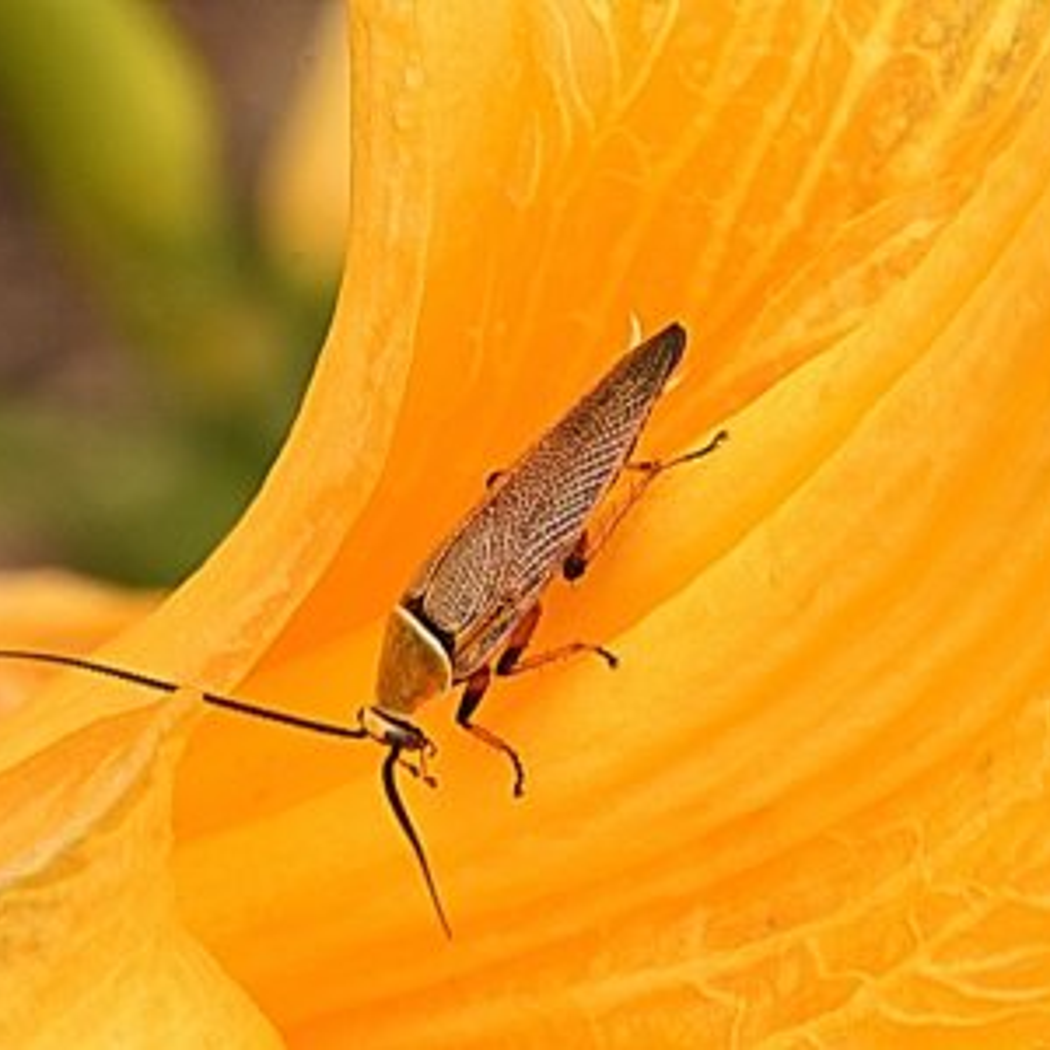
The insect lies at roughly 18 cm from the camera.
